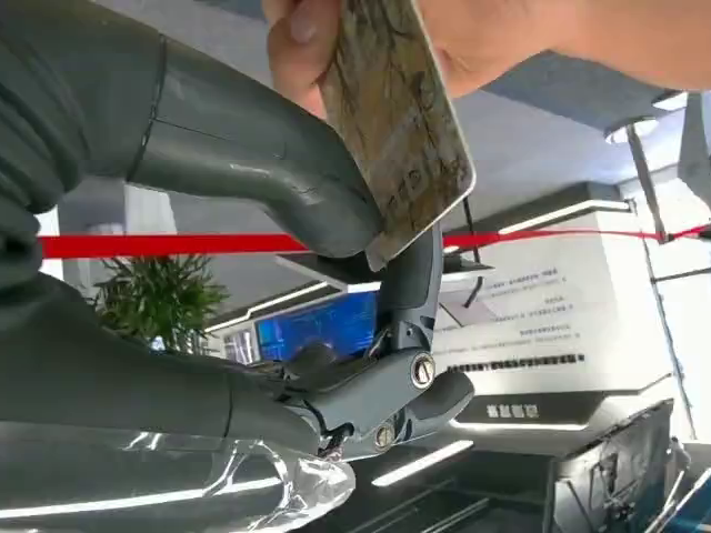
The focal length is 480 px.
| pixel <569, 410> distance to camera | 5.73 m |
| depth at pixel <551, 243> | 5.79 m |
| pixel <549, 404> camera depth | 5.91 m |
